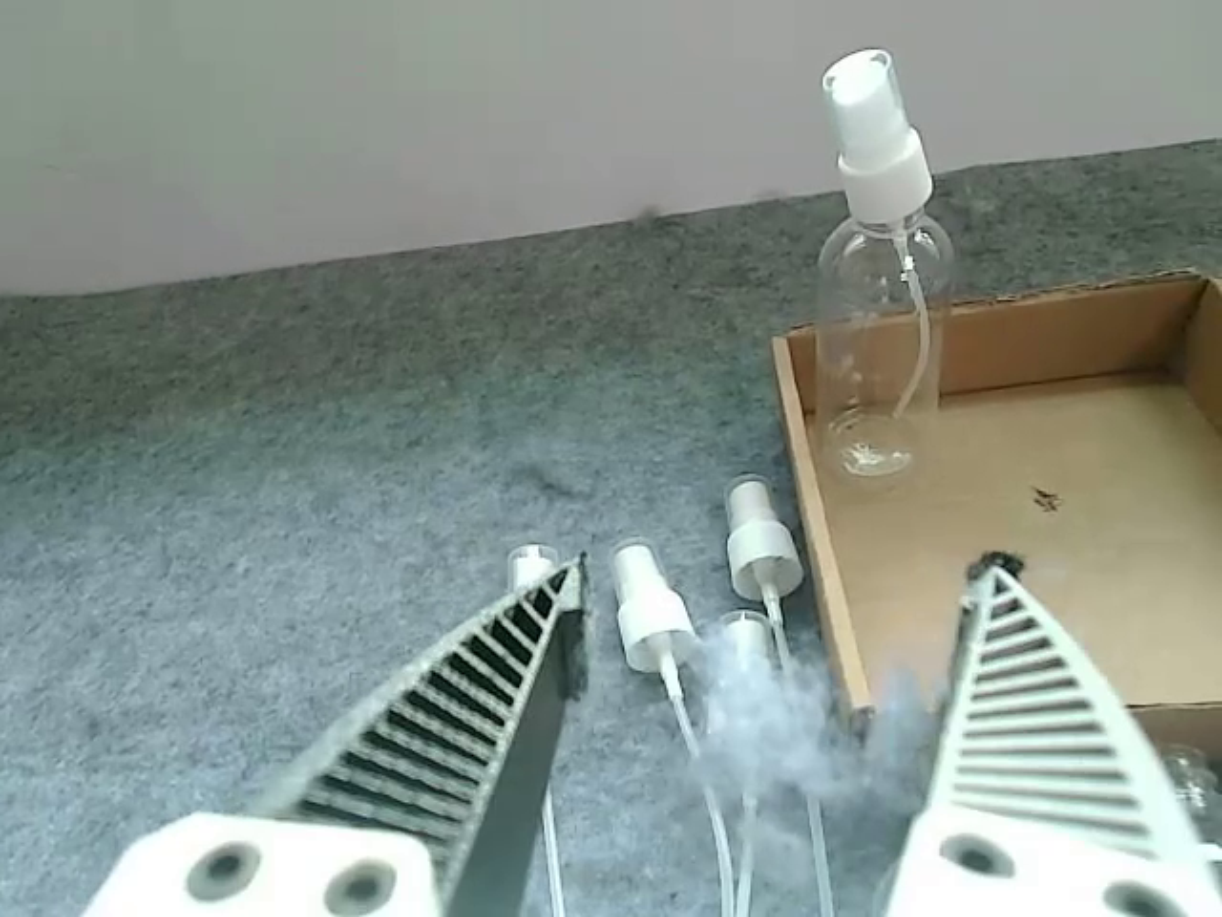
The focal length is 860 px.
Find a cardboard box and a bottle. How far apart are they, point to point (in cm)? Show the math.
Cardboard box: pixel (1072, 459), depth ≈ 30.3 cm
Bottle: pixel (888, 258), depth ≈ 25.5 cm
Gap in the image plane ≈ 9.9 cm
Depth gap = 30.3 - 25.5 = 4.8 cm
Distance = √(gap in the image plane² + depth gap²) = √(9.9² + 4.8²) = 11.0 cm
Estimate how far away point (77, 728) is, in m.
0.30
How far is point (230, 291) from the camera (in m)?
0.48
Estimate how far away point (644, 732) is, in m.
0.26
